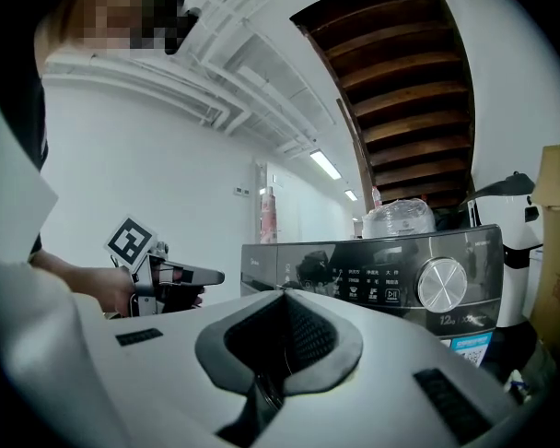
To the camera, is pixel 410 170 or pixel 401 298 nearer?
pixel 401 298

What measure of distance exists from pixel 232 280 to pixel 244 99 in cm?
210.9

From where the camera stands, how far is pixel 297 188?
2593mm

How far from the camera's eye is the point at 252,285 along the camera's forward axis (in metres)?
0.37

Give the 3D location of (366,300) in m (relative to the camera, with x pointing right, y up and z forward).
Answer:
(0.119, -0.108, 0.160)

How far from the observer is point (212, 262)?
131.3 centimetres

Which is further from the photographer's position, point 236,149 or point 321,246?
point 236,149

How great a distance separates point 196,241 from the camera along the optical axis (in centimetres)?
122.2

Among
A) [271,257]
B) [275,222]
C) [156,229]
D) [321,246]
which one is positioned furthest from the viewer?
[156,229]

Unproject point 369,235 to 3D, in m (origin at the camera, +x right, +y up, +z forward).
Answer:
(0.669, -0.088, 0.925)

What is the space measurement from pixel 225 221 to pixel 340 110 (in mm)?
1917

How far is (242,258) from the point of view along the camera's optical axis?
44.5 centimetres

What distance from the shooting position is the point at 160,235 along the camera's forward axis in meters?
0.99

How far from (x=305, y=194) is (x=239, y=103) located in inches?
78.49

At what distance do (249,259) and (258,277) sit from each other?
0.237 feet

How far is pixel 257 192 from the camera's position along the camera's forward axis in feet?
6.08

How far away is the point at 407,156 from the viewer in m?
1.00
